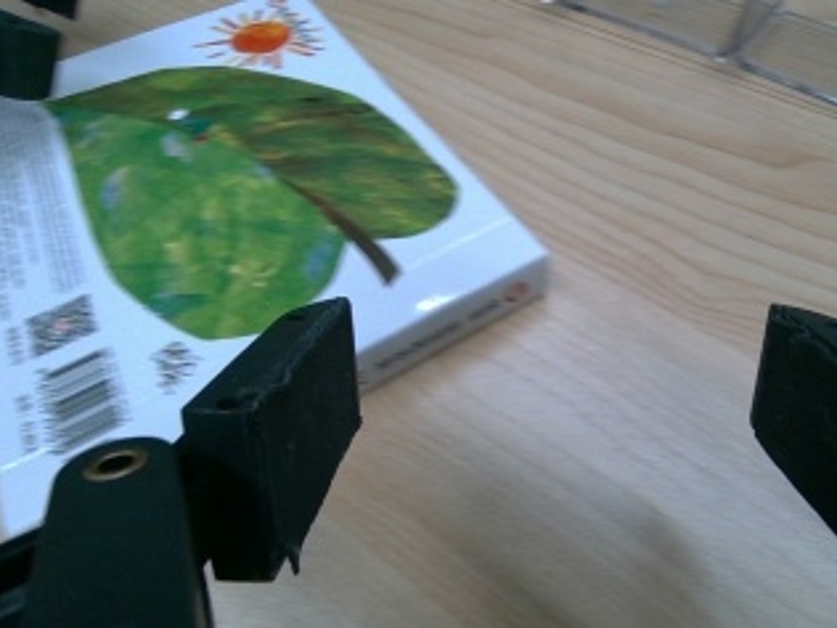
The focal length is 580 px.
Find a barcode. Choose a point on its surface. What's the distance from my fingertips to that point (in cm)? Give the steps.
Where the fingertips would meet: at (553, 351), depth ≈ 11.2 cm
Barcode: at (80, 396), depth ≈ 12.8 cm
Ahead = object depth - fingertip depth = 12.8 - 11.2 = 1.6 cm
Right of the fingertips ≈ -10.4 cm
Down from the fingertips ≈ 1.1 cm
Distance = √(ahead² + right² + down²) = √(1.6² + (-10.4)² + 1.1²) = 10.6 cm
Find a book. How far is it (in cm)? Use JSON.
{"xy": [226, 186], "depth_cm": 16.6}
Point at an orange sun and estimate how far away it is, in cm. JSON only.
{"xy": [271, 33], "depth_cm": 21.4}
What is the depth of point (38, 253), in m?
0.154
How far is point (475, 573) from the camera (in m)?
0.119
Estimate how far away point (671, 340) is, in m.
0.150
